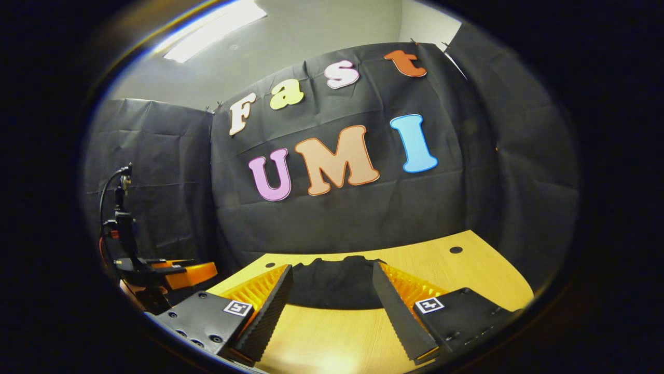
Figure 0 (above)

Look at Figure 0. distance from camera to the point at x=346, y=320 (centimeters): 31
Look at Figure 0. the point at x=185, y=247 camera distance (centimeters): 73
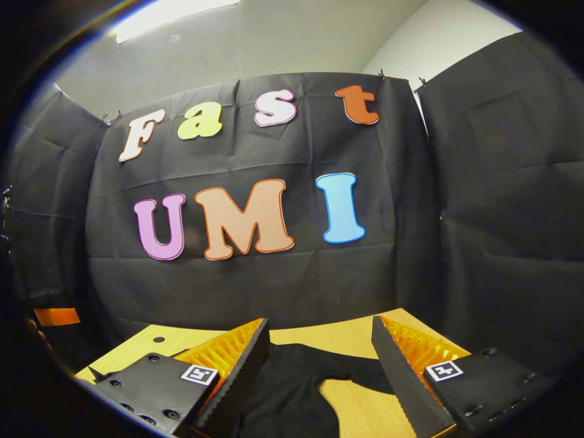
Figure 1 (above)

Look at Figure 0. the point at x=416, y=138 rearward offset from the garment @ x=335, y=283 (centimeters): 19
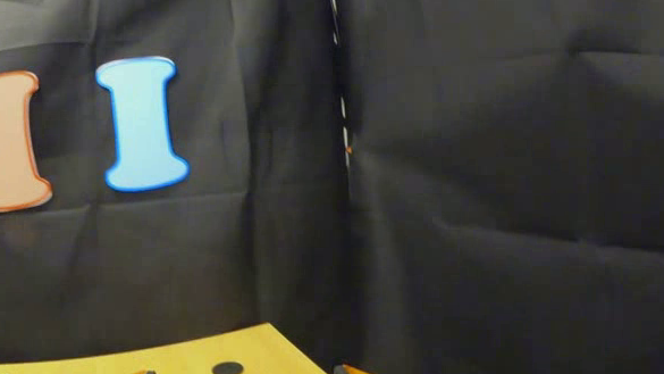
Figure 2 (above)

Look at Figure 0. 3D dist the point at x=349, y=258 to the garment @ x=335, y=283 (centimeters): 18
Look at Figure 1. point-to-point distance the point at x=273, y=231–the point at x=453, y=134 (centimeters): 96
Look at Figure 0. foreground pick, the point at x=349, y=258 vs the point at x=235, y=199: point at x=349, y=258
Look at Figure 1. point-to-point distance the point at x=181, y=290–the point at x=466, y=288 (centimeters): 125
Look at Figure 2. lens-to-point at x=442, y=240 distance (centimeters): 81
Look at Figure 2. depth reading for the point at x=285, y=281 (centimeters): 80
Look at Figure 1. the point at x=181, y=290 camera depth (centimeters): 77
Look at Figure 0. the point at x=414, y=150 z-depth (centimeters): 66
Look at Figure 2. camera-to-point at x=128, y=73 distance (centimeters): 64
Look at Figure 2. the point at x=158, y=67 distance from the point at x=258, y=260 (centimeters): 51
